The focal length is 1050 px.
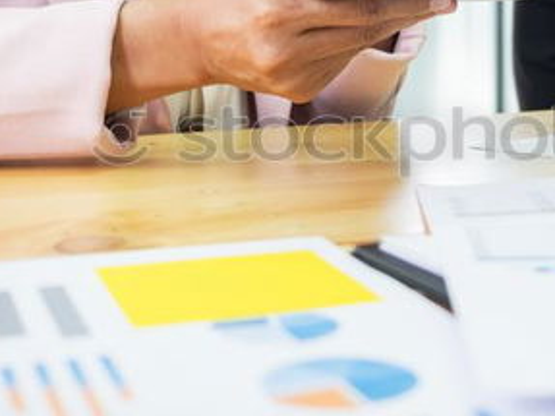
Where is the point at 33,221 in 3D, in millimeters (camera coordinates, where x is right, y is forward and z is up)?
(-109, 488, -6)

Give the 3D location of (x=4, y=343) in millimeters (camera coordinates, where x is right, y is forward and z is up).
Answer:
(-78, 317, -39)

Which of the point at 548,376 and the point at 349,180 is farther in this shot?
the point at 349,180

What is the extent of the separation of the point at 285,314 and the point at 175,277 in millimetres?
65

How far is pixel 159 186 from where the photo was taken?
578mm

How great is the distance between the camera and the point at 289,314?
13.0 inches

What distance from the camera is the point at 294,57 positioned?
59 centimetres

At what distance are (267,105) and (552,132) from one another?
279 mm

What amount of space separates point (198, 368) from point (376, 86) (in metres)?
0.65

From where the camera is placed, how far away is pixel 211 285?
371 mm

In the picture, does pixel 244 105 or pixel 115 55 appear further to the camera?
pixel 244 105

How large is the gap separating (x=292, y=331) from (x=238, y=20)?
30 centimetres

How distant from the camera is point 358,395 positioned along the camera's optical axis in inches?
10.4

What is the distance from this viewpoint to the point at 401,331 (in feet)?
1.02

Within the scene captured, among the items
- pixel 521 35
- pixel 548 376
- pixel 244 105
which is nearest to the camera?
pixel 548 376

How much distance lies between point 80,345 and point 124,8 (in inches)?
13.6

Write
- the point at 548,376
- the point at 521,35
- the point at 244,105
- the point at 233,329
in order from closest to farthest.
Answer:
the point at 548,376 → the point at 233,329 → the point at 244,105 → the point at 521,35

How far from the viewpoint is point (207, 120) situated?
3.02ft

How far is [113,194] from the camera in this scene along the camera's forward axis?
56 centimetres

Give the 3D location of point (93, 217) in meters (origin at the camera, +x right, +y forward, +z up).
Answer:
(-0.08, 0.50, 0.00)

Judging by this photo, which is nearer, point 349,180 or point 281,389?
point 281,389

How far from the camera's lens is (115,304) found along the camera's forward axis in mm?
350

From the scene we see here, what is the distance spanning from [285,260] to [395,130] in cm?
43
